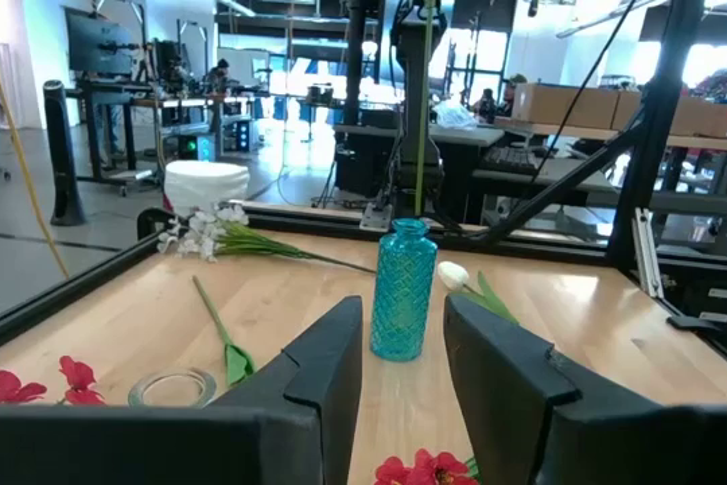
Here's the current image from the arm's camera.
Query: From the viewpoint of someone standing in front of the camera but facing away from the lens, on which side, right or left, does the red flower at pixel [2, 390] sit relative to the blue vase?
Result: Left
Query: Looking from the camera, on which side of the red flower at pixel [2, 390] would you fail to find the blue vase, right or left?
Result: Left
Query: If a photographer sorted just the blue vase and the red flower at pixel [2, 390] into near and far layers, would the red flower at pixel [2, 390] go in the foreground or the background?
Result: The foreground
